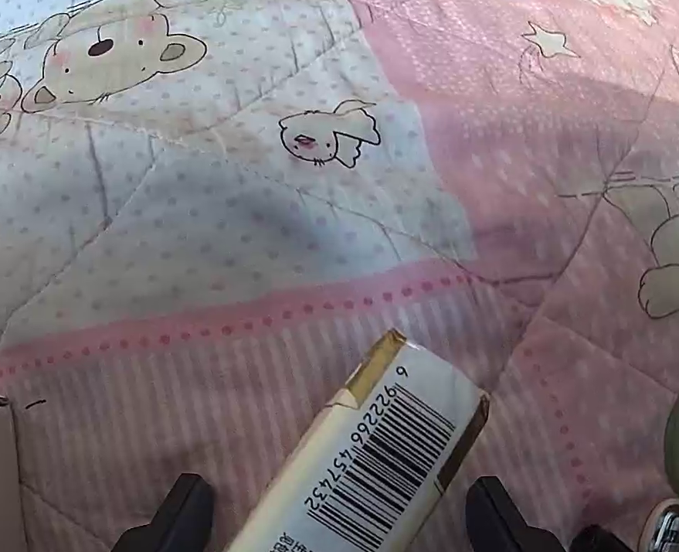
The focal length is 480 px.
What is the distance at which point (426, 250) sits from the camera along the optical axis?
143 millimetres

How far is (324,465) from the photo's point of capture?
87 millimetres

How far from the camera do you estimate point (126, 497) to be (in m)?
0.11

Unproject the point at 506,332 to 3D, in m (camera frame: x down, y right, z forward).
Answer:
(0.016, 0.050, 0.135)

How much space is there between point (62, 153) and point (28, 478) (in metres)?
0.11

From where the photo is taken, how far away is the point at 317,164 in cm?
15.1

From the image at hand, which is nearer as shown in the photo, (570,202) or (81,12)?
(570,202)

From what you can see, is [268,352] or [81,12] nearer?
[268,352]

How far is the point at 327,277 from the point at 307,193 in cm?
2.9

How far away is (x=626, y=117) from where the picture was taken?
0.614 ft

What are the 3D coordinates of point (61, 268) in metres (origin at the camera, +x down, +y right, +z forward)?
(-0.005, -0.086, 0.129)

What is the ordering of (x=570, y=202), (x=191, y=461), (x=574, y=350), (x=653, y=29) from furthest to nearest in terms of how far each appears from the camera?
(x=653, y=29) → (x=570, y=202) → (x=574, y=350) → (x=191, y=461)

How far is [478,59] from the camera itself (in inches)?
7.31

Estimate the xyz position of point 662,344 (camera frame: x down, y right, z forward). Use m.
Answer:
(0.019, 0.116, 0.141)

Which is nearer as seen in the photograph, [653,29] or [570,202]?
[570,202]

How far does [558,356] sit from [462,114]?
0.09 m

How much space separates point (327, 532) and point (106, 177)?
128mm

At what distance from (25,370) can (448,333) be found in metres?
0.12

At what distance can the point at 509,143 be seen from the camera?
16.6 cm

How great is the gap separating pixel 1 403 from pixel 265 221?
95mm

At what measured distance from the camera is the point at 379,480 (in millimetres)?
88

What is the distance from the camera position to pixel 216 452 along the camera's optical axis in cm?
11.4

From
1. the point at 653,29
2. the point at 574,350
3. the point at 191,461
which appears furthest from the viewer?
the point at 653,29
